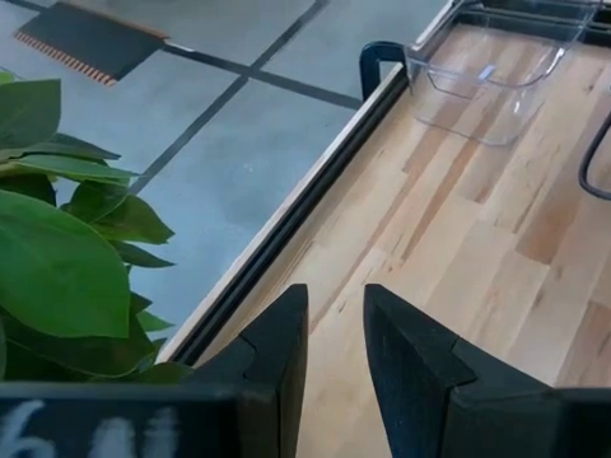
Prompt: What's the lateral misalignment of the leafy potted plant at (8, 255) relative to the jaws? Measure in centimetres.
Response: left: 7.9 centimetres

